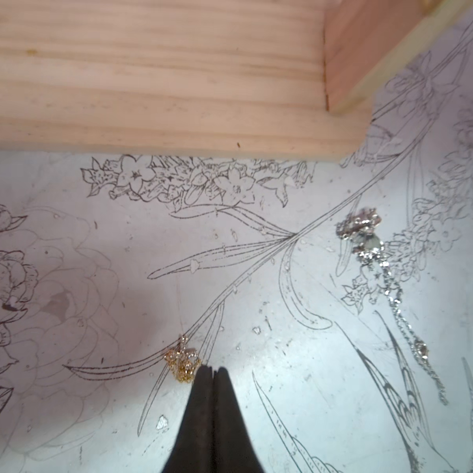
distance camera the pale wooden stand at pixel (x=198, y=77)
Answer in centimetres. 13.4 centimeters
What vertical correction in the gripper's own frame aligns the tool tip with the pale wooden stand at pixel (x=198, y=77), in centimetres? Up 9.3 centimeters
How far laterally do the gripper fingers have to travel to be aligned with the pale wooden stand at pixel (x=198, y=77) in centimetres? Left 0.8 centimeters
